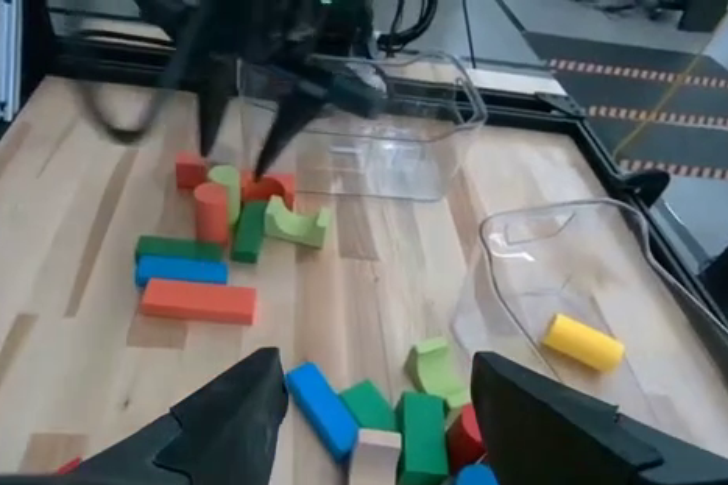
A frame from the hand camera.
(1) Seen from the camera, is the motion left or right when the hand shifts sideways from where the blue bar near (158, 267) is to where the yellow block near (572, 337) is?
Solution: Right.
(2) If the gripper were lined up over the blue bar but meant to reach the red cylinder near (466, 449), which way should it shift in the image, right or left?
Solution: Right.
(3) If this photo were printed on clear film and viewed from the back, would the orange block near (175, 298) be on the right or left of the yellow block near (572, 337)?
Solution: Right.
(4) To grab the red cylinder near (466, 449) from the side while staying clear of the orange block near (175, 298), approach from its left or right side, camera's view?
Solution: Right.
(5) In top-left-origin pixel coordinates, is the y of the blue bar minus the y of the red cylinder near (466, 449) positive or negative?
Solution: Negative.
